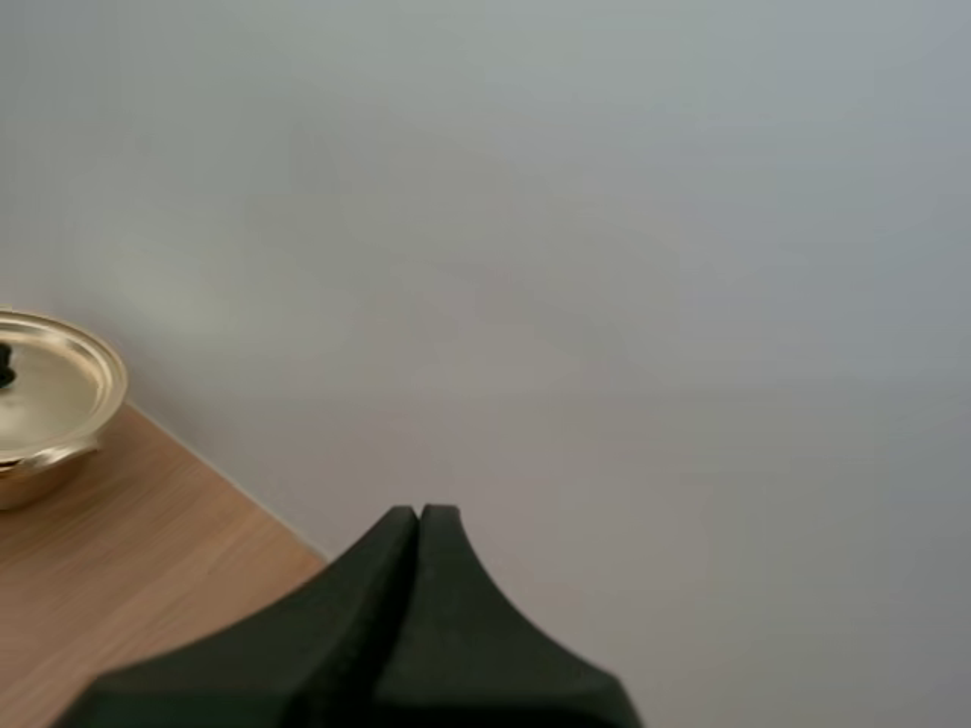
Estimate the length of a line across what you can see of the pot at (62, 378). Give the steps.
Real span ≈ 12.8 cm
Edges: (63, 323), (63, 483)
Span in the image = 483 - 323 = 160 px
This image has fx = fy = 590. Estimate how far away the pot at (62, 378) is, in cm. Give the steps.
Depth = focal length · real span / span in the image = 590 · 12.8 / 160 = 47.2 cm
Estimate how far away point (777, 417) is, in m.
0.319
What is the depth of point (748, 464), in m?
0.334
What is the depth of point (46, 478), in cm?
41.8
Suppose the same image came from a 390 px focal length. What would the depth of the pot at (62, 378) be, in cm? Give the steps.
Depth = focal length · real span / span in the image = 390 · 12.8 / 160 = 31.2 cm
